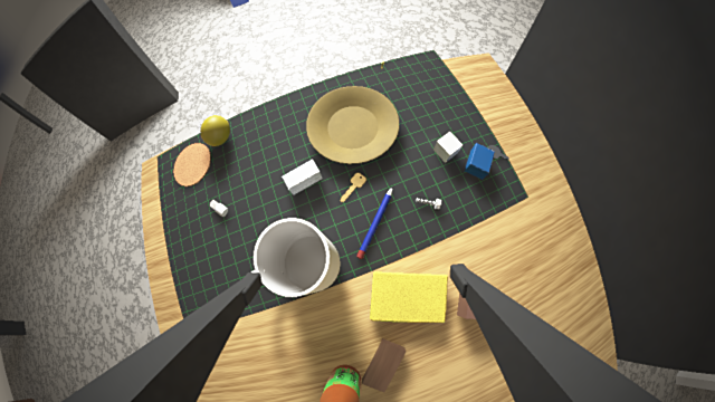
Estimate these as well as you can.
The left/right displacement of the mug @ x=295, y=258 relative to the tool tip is 9.6 centimetres to the left.
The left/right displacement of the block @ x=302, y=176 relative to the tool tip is 8.7 centimetres to the left.
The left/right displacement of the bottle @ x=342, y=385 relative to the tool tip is 1.8 centimetres to the left.
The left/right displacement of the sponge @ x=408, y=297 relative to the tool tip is 6.7 centimetres to the right.
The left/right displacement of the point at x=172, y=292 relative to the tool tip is 32.8 centimetres to the left.
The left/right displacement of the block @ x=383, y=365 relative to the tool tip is 3.5 centimetres to the right.
